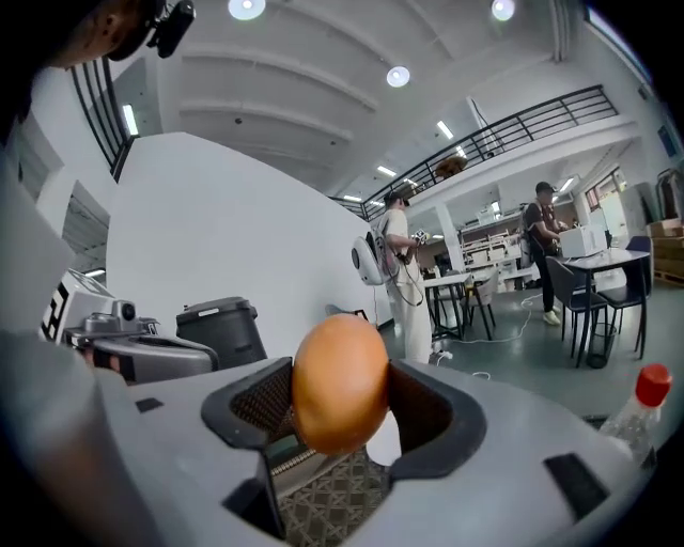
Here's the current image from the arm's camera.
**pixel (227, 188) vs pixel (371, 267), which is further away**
pixel (227, 188)

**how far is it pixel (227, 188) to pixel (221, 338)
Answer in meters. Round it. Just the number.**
1.7

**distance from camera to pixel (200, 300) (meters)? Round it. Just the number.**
1.2

